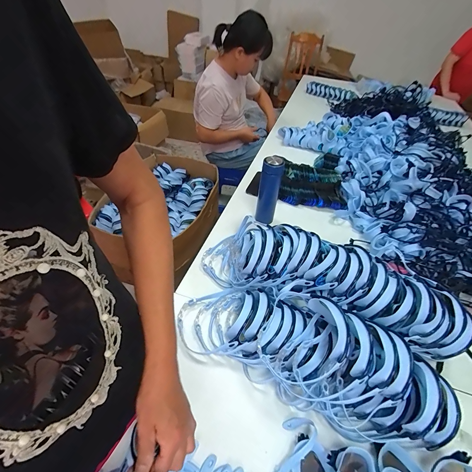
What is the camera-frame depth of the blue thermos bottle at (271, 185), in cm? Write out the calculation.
Opposite edges: (275, 155), (261, 223)
True size parallel to the image plane ~ 22.7 cm
Apparent size = sqrt((275 - 261)**2 + (223 - 155)**2) = 69 px
Focal length ~ 260 px
Depth = focal length * true size / apparent size = 260 * 22.7 / 69 = 85.5 cm
